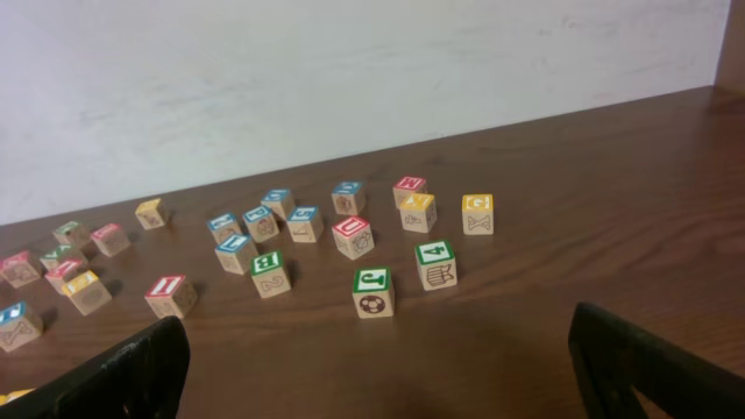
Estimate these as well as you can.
is the yellow-faced cube at (417, 207) more than 0.06 m across
Answer: no
Would a 0.08 m gap between the fingers be wide enough for the blue-lettered cube at (236, 250)?
Answer: yes
Going by the photo, to move the blue-lettered cube at (236, 250) to where the yellow-faced cube at (417, 207) is, would you go right or left?
Answer: right
